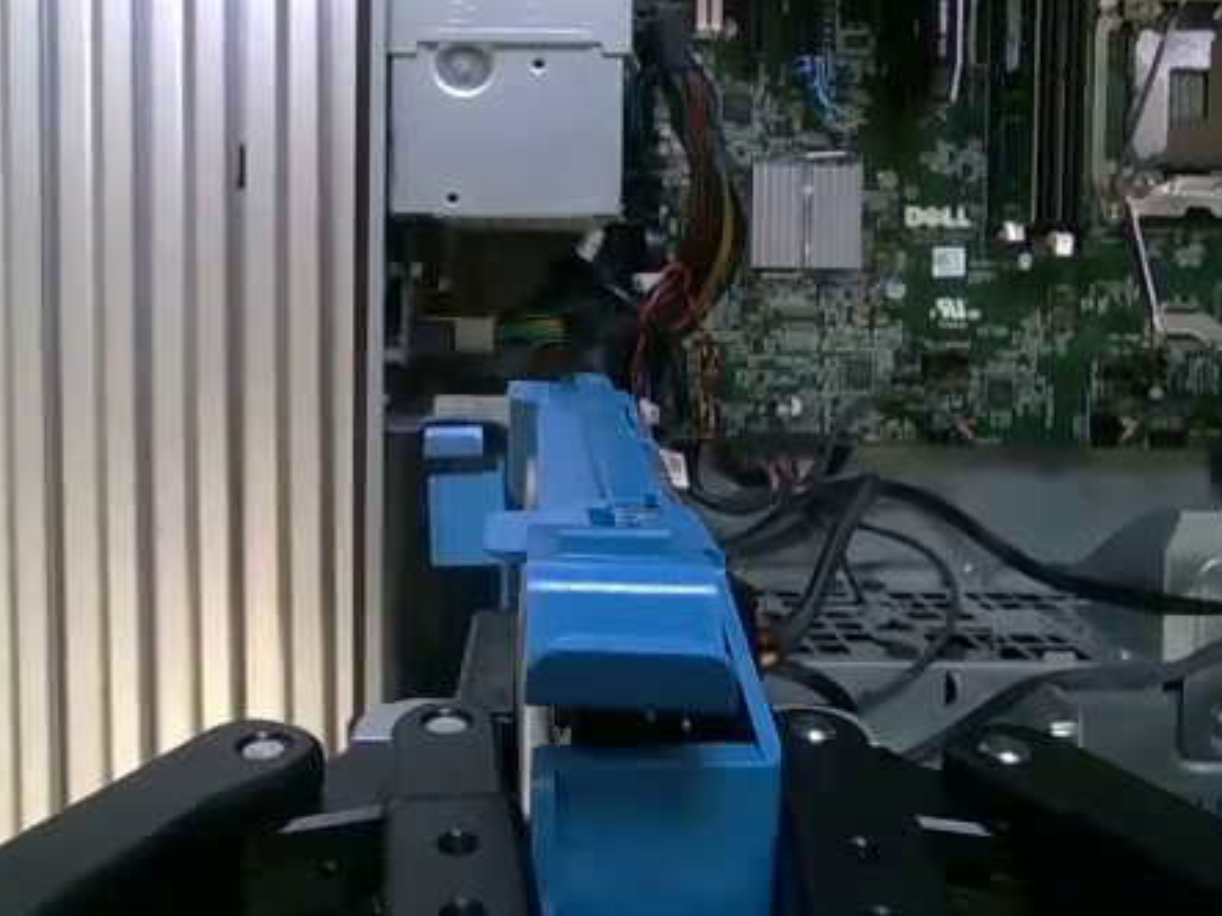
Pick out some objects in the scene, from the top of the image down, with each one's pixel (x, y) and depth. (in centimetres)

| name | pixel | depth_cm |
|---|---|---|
| black cable | [765, 498] | 43.6 |
| black cable | [795, 514] | 44.6 |
| black cable | [793, 630] | 39.7 |
| black cable | [806, 674] | 36.6 |

